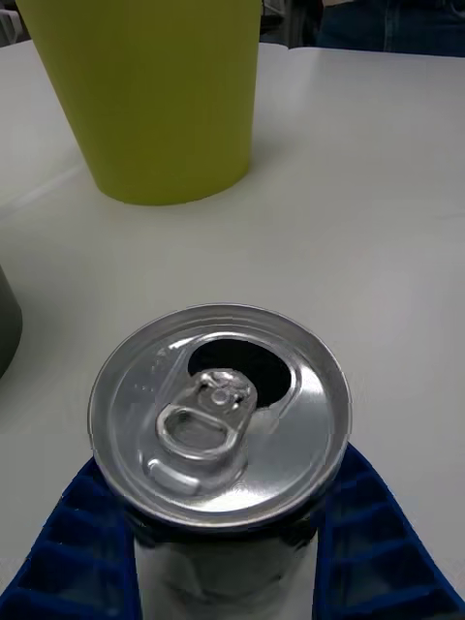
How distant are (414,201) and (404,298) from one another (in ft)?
0.40

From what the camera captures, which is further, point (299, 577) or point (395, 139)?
point (395, 139)

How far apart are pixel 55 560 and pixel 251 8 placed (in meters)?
0.32

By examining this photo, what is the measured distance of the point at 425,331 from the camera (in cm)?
21.8

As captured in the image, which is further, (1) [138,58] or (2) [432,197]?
(2) [432,197]

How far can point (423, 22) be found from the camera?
59.8 centimetres

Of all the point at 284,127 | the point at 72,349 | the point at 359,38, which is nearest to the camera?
the point at 72,349

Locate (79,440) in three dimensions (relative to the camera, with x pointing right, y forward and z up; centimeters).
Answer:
(-7.4, 18.5, -6.3)

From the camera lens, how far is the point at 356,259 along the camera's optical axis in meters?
0.27

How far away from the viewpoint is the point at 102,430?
0.10m

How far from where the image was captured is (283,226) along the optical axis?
0.30 metres

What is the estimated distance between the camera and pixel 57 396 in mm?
203

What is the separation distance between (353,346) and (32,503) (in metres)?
0.18

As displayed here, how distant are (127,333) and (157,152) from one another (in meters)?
0.15

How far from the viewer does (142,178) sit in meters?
0.31

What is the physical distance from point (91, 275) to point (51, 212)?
106 millimetres

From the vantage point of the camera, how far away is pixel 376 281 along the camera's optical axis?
24.9 cm

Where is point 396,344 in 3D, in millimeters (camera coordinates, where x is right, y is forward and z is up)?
(93, 213, -18)

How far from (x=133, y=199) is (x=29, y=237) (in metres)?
0.09

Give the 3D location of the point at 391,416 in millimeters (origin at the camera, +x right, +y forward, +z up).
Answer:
(78, 183, -50)

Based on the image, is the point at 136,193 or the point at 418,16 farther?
the point at 418,16

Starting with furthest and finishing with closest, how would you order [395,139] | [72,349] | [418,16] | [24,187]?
[418,16] > [395,139] > [24,187] > [72,349]

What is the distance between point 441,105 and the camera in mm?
456
